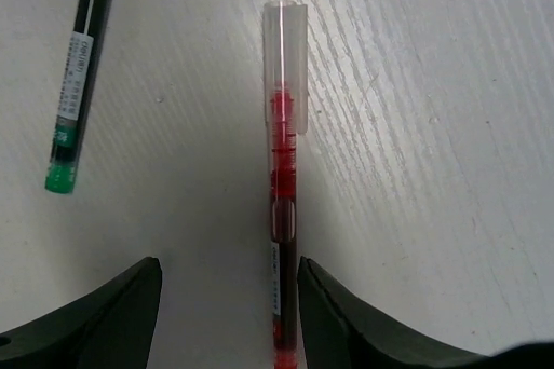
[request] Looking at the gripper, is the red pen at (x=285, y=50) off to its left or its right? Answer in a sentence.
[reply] With the gripper as reference, the red pen at (x=285, y=50) sits to the right.
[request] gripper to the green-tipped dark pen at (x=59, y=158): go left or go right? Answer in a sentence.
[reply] In this image, the green-tipped dark pen at (x=59, y=158) sits on the gripper's left.
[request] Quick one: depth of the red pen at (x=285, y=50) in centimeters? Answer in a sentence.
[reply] The z-distance from the camera to the red pen at (x=285, y=50) is 15.1 cm.
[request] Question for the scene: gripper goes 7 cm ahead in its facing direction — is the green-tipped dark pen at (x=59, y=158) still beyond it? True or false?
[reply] false
